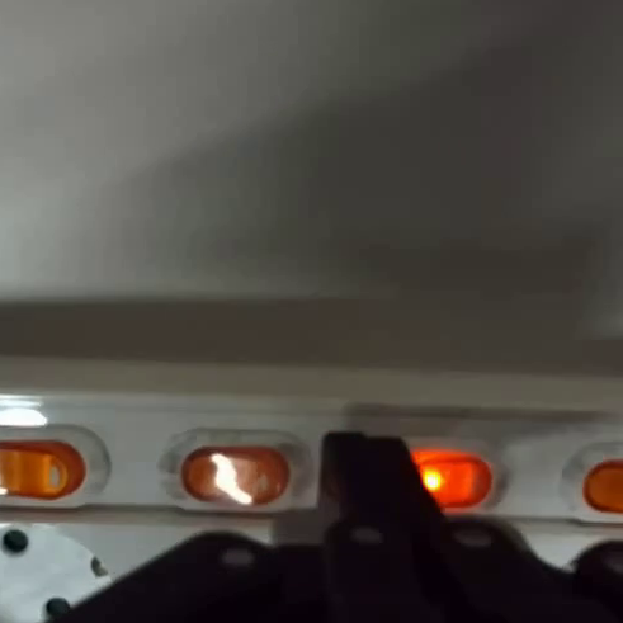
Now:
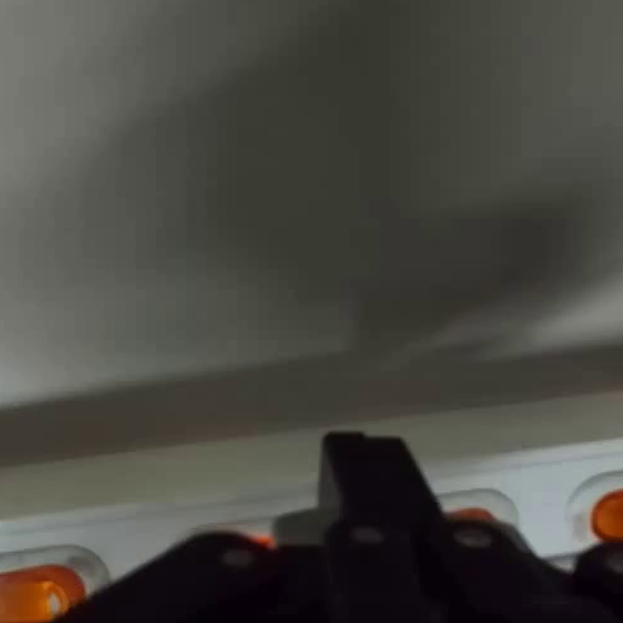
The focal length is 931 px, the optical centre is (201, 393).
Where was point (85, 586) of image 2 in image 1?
[290, 474]
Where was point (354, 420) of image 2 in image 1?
[541, 371]
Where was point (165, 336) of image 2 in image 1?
[379, 261]
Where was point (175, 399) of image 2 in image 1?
[377, 323]
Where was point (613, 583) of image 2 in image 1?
on the gripper
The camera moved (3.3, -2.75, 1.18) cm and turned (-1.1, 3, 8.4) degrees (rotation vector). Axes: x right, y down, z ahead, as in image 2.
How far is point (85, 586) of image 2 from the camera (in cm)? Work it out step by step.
In image 1: (290, 474)
Lens distortion: small
Without the rotation = (290, 474) rotated by (1.1, -3, -8.4) degrees = (251, 446)
Parallax in x = 251 - 85 = 166 px
Pixels from centre = 251 - 201 = 50 px
Depth = (focal length * move right - pixels from centre * move ahead) / parallax = (931 * 3.3 - 50 * 1.18) / 166 = (3072.3 - 59) / 166 = 3013.3 / 166 = 18.2 cm
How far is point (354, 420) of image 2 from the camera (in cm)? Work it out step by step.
In image 1: (541, 371)
Lens distortion: small
Without the rotation = (541, 371) rotated by (1.1, -3, -8.4) degrees = (479, 309)
Parallax in x = 479 - 354 = 125 px
Pixels from centre = 479 - 201 = 278 px
Depth = (focal length * move right - pixels from centre * move ahead) / parallax = (931 * 3.3 - 278 * 1.18) / 125 = (3072.3 - 328.04) / 125 = 2744.26 / 125 = 22.0 cm
